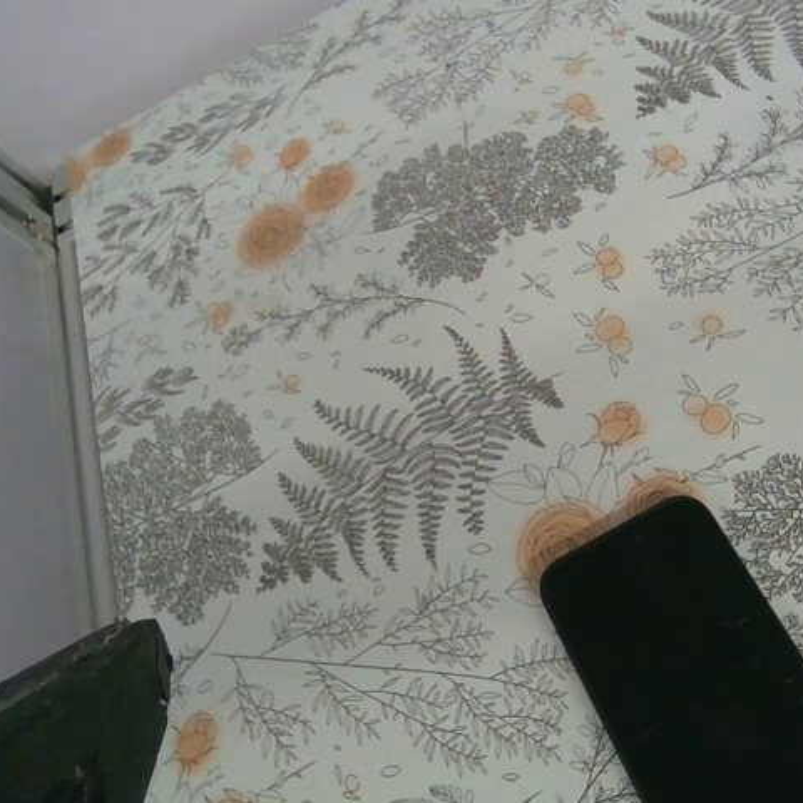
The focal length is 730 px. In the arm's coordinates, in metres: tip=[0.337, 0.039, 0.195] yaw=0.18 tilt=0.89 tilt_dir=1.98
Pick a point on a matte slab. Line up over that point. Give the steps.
Matte slab: pixel (691, 653)
Where the gripper would land: (643, 699)
Error right in the image: about 0.018 m
Error up in the image: about 0.015 m
Image right, in the arm's axes = (cos(yaw), sin(yaw)) = (cos(0.18), sin(0.18)) = (0.984, 0.179)
Image up, in the arm's axes = (-sin(yaw), cos(yaw)) = (-0.179, 0.984)
Move = error right * image right + error up * image up = 0.018 * (0.984, 0.179) + 0.015 * (-0.179, 0.984) = (0.015, 0.018) m
New position = tip + move = (0.337, 0.039) + (0.015, 0.018) = (0.352, 0.057) m
Distance to move = sqrt(0.015^2 + 0.018^2) = 0.023 m
Lined up already (within 0.02 m)? 0.023 >= 0.02, so no
